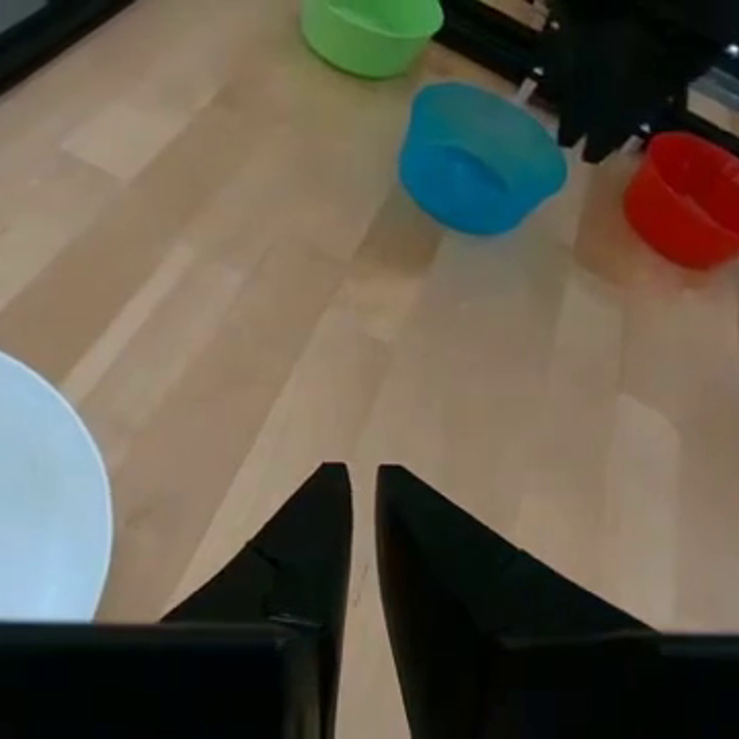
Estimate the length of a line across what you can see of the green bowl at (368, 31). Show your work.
Physical span ≈ 10.0 cm
Edges: (304, 40), (430, 40)
Span in pixels = 430 - 304 = 126 px
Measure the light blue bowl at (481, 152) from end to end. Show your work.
Physical span ≈ 11.3 cm
Edges: (415, 98), (528, 212)
Span in pixels = √((528 - 415)² + (212 - 98)²) = 161 px
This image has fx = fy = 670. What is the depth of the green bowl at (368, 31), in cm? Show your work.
Distance from the camera = focal length · physical span / span in pixels = 670 · 10.0 / 126 = 53.2 cm
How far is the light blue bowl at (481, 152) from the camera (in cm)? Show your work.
Distance from the camera = focal length · physical span / span in pixels = 670 · 11.3 / 161 = 47.0 cm
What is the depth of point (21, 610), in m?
0.25
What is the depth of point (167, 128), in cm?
44.0
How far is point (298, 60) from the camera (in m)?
0.53
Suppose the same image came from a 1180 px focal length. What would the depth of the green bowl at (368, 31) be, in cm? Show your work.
Distance from the camera = focal length · physical span / span in pixels = 1180 · 10.0 / 126 = 93.7 cm
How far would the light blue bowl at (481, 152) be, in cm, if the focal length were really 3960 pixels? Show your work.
Distance from the camera = focal length · physical span / span in pixels = 3960 · 11.3 / 161 = 277.9 cm
